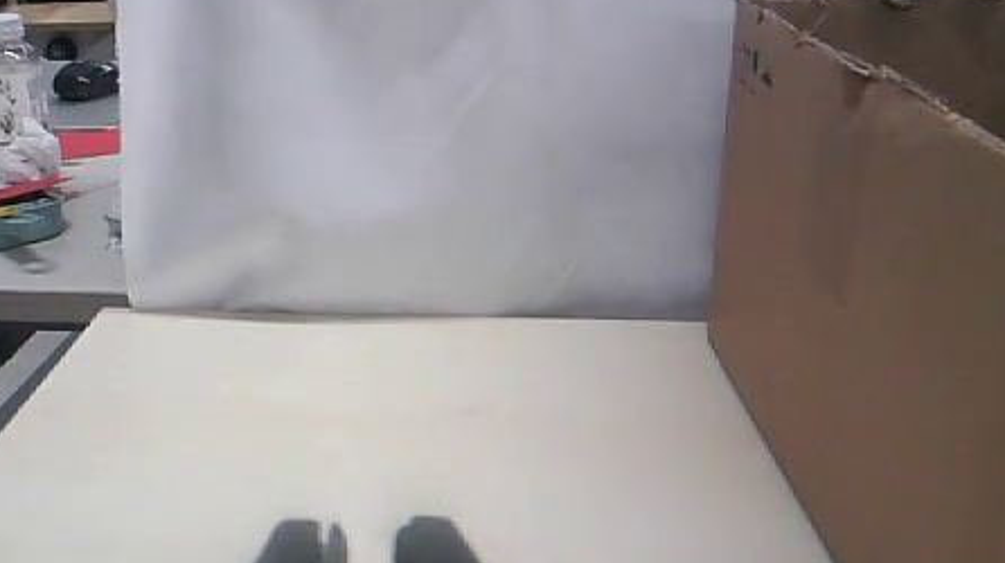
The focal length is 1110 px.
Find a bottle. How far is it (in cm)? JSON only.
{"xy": [10, 66], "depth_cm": 127.0}
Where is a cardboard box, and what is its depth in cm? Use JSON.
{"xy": [906, 325], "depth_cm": 40.3}
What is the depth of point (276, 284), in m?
0.751
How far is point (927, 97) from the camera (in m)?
0.384
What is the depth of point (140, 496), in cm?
56.9
